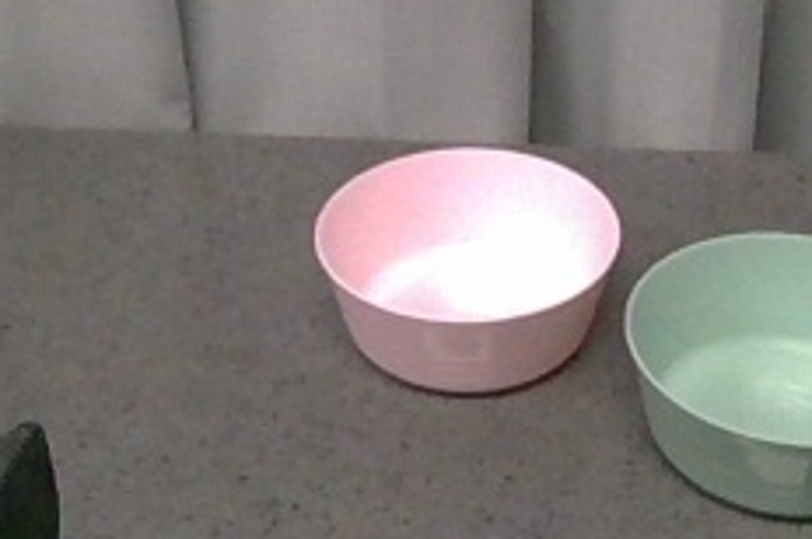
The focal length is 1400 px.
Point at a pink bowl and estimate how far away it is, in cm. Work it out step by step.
Location: (463, 257)
Edges: (323, 269), (607, 269)
Apparent size = 607 − 323 = 284 px
True size ≈ 11.3 cm
Depth = focal length × true size / apparent size = 1400 × 11.3 / 284 = 55.7 cm
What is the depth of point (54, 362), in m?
0.55
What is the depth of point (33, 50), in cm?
69.3
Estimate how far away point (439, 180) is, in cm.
60.6
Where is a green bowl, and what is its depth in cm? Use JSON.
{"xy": [799, 358], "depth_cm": 54.4}
